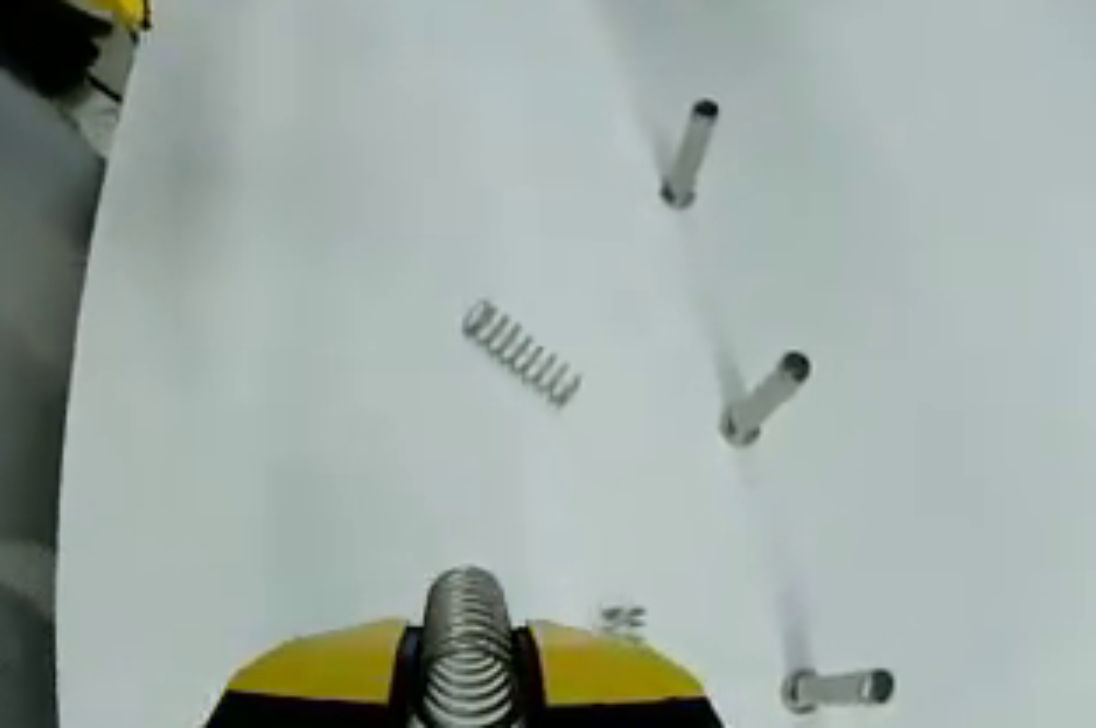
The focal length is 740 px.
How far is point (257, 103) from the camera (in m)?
0.363
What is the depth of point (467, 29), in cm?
38.9
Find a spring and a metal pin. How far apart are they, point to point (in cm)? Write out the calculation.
Spring: at (488, 327), depth ≈ 29.6 cm
Metal pin: at (793, 369), depth ≈ 22.4 cm
Difference across the image ≈ 9.8 cm
Depth difference = 29.6 - 22.4 = 7.2 cm
Straight-line distance = √(difference across the image² + depth difference²) = √(9.8² + 7.2²) = 12.2 cm
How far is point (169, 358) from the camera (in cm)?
29.2
